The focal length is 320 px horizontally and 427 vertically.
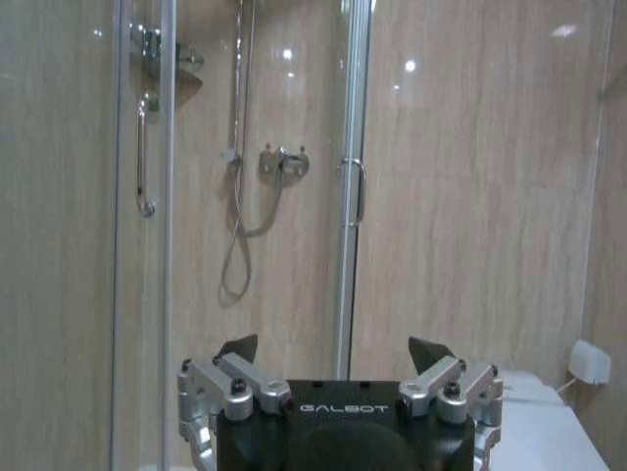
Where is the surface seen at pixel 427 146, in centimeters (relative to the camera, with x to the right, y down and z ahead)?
(47.0, -29.7, 137.9)

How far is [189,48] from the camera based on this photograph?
4.347 ft

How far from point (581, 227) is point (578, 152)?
24.6 centimetres

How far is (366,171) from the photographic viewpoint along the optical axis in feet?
4.397

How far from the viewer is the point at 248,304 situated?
136.2 cm

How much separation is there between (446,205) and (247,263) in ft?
2.894

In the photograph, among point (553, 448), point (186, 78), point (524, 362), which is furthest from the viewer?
point (524, 362)

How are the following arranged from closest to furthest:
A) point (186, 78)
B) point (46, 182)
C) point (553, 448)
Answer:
point (46, 182) < point (553, 448) < point (186, 78)

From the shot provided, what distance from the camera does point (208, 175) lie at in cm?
134.1

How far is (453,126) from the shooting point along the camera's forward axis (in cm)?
137.8

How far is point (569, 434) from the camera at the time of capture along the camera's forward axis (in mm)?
1031

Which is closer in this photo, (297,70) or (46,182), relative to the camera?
(46,182)

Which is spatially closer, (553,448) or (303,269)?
(553,448)

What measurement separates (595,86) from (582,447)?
1.118m

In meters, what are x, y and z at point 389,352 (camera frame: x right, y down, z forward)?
(0.310, 0.378, 1.401)

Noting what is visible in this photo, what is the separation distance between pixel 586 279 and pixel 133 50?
1.781 meters

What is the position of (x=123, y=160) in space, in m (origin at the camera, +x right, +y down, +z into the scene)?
(-0.354, -0.106, 0.574)

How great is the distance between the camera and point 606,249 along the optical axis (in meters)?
1.326

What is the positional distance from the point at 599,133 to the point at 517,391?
0.930 m

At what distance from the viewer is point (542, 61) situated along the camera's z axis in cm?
137.0

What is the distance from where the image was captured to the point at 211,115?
1.337 m

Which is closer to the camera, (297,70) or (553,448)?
(553,448)

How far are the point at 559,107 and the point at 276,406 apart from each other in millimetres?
1711
